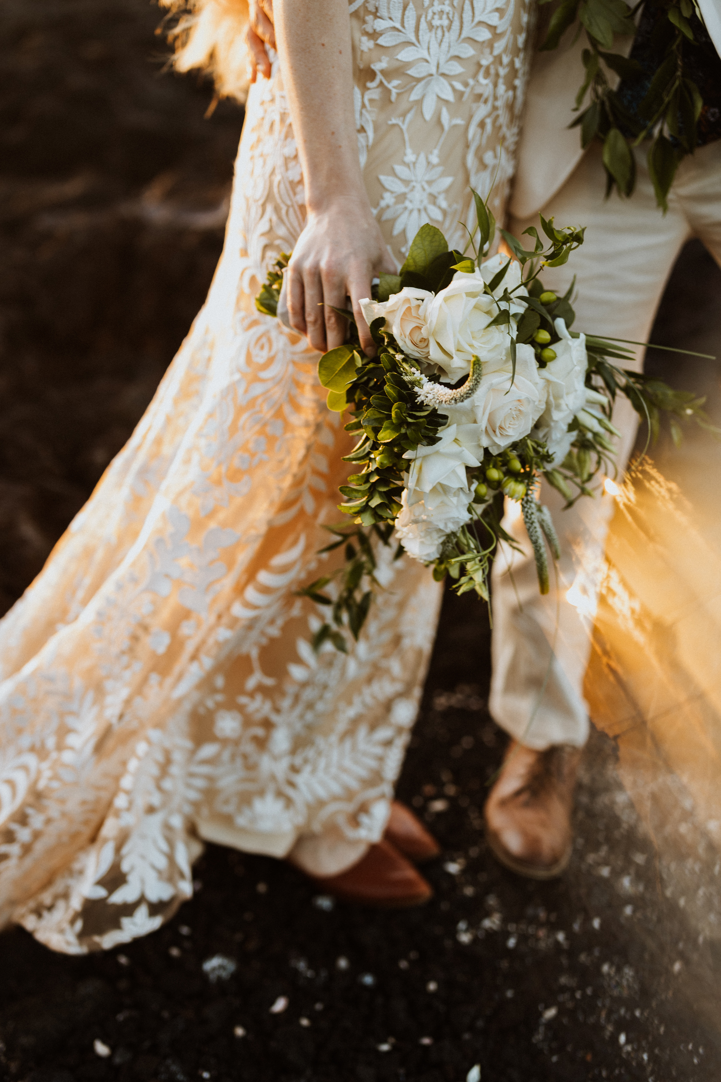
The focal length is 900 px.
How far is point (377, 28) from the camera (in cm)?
82.3
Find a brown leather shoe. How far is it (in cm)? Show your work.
Location: (533, 810)
Edge pixels: (525, 874), (539, 751)
Size in pixels = √((539 − 525)² + (874 − 751)²) = 124 px
Physical size ≈ 17.0 cm
Distance from the camera = focal length × physical size ÷ size in pixels = 900 × 17.0 ÷ 124 = 123.4 cm
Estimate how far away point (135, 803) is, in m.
1.04
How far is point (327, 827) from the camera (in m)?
1.19
